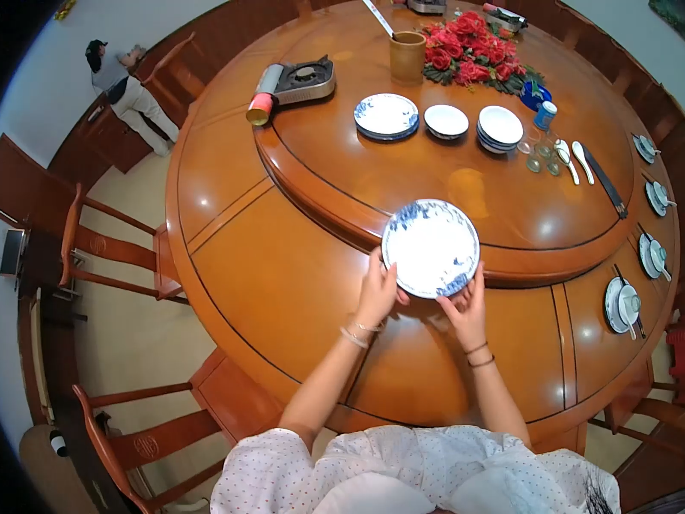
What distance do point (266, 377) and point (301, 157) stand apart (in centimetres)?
55.4

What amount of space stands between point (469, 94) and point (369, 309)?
722mm

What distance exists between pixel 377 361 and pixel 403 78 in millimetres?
777

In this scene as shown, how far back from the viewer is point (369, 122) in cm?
59.2

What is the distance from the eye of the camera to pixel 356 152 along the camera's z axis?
0.609 meters

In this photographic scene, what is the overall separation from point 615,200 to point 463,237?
1.970 ft

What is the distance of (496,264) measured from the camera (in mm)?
464

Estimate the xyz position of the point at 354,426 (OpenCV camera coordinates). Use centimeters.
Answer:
(1.5, 36.4, 48.2)

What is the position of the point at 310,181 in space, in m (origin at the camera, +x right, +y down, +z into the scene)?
(-0.080, -0.179, 0.611)

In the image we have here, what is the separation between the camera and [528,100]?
55.6 centimetres

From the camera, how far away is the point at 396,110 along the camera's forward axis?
1.942ft

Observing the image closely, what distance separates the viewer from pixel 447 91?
650 mm

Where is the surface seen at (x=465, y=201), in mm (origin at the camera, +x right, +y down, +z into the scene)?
(263, -122, 513)

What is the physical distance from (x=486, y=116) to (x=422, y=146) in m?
0.178

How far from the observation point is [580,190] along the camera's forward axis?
1.539 ft

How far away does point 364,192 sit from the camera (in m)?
0.562

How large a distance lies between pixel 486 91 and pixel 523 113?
0.138m

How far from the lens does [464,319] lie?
1.199ft
